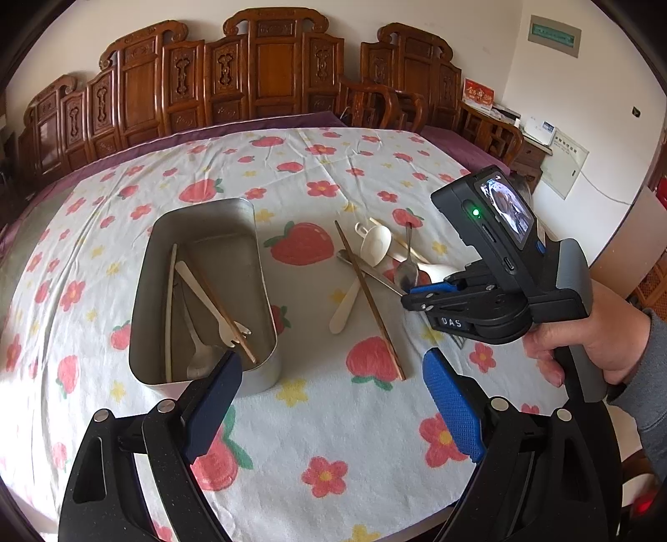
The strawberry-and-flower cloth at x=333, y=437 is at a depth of 18 cm.
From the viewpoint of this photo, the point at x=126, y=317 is 22 cm away.
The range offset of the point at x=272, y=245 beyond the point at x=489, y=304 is 16 cm.
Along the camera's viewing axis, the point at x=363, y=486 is 15 cm out.
